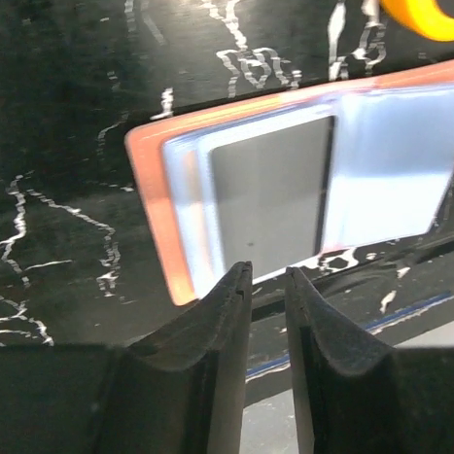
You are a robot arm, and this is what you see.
The round yellow tape measure @ (409,7) lies ahead of the gripper tips, along the gripper axis, by 6 cm.
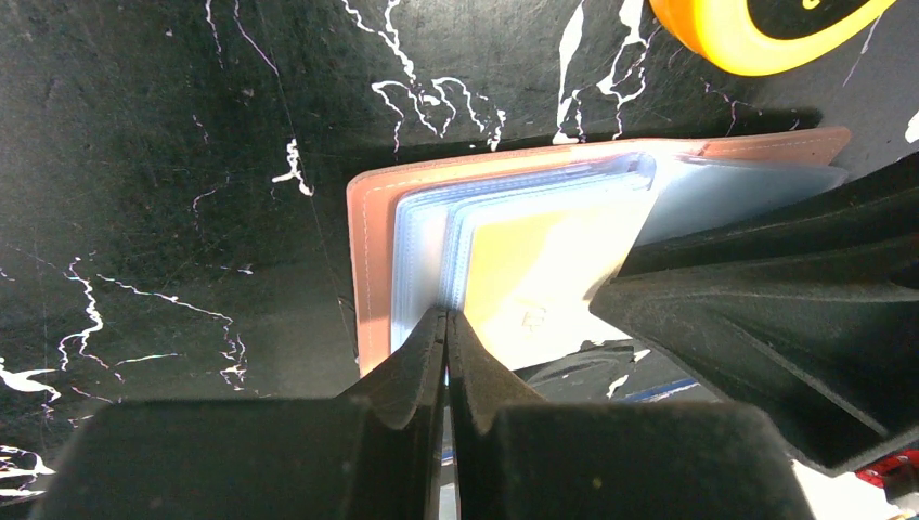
The round yellow tape measure @ (758,37) lies ahead of the gripper tips, along the gripper axis, by 1 cm.
